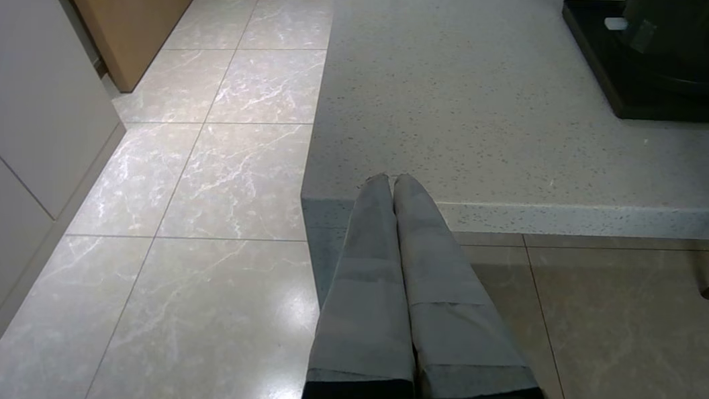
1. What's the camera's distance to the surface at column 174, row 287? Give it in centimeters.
About 127.9 centimeters.
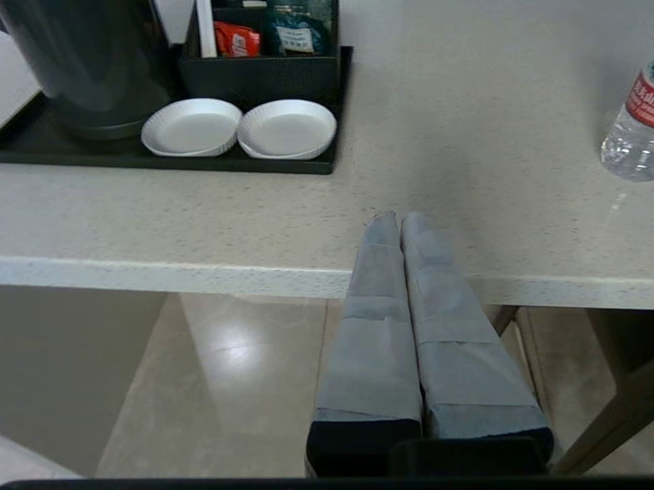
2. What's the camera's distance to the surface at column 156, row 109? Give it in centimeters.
About 48.8 centimeters.
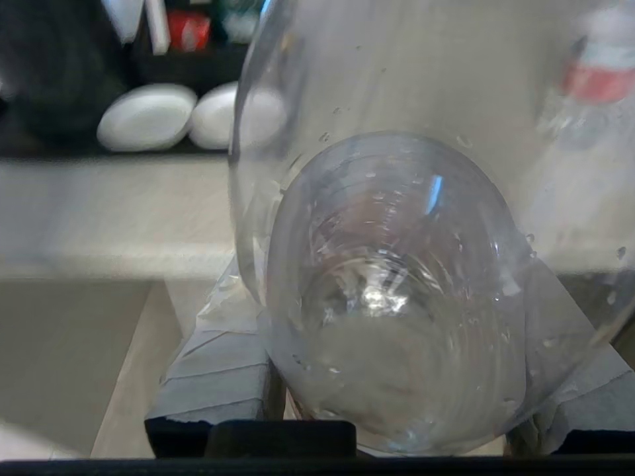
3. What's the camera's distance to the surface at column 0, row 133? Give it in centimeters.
About 48.6 centimeters.
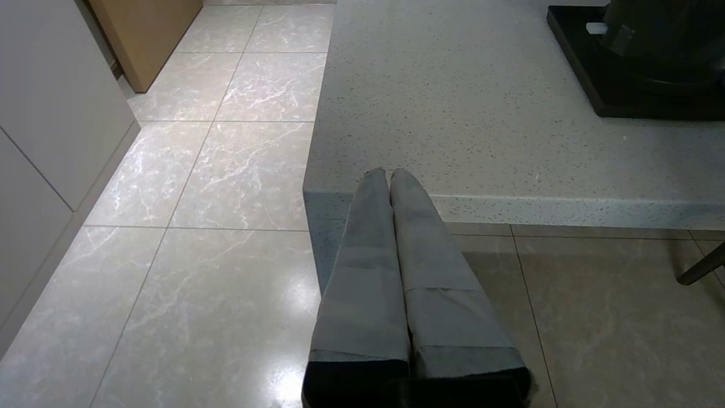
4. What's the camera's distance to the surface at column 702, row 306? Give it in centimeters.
About 120.3 centimeters.
